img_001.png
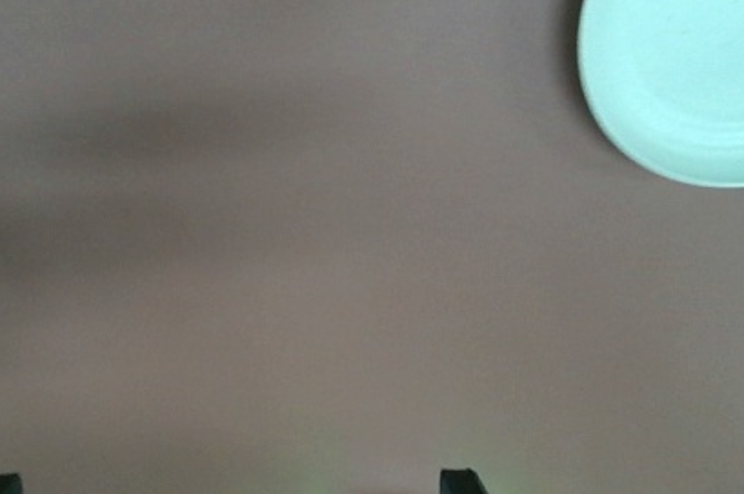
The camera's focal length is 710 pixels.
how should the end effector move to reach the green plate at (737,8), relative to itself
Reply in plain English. 28.5 centimeters to the right, 16.0 centimeters up and 26.7 centimeters forward to reach the green plate at (737,8).
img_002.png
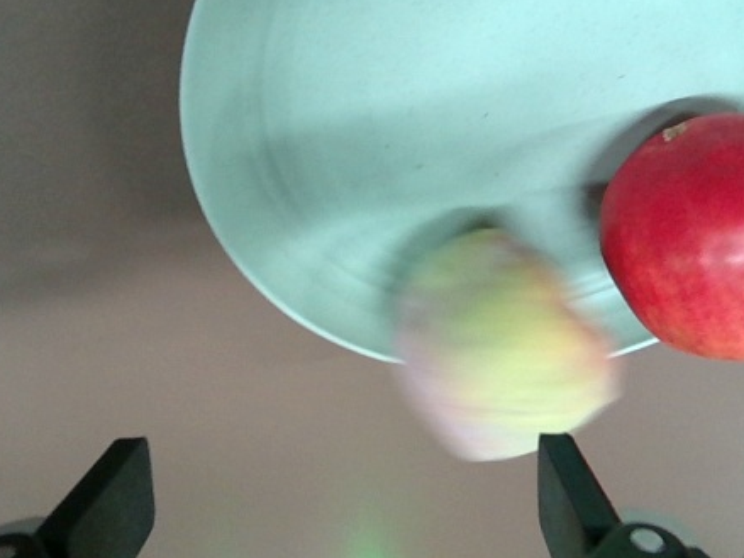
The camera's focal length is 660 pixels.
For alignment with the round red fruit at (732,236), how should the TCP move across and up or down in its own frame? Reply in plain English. Move the gripper 11.0 centimeters to the right and 4.9 centimeters up.
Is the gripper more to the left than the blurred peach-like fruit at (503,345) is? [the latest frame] yes
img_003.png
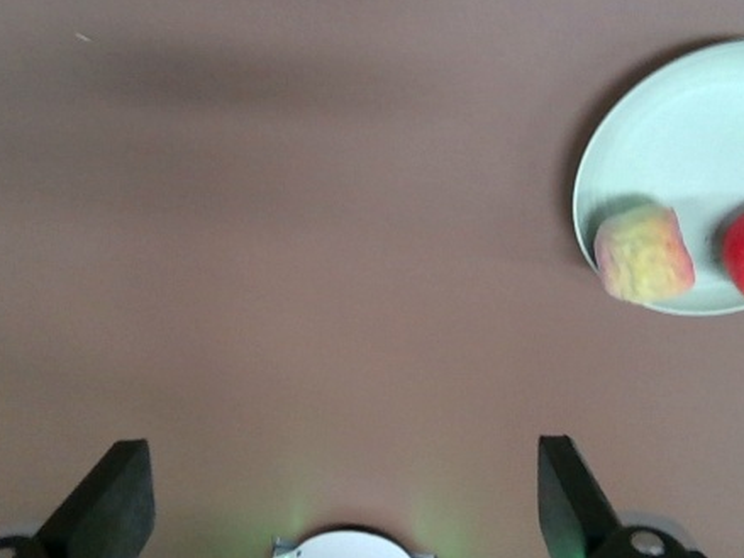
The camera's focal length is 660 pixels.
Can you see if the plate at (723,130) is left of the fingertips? no
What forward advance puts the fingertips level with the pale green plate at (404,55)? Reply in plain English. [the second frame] Roughly 5.4 centimeters.
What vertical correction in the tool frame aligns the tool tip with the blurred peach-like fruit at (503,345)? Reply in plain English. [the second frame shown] It's 1.1 centimeters up.
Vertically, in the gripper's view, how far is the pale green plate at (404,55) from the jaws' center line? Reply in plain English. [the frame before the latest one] That's 10.3 centimeters up, gripper frame.
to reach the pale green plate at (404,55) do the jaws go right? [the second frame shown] yes
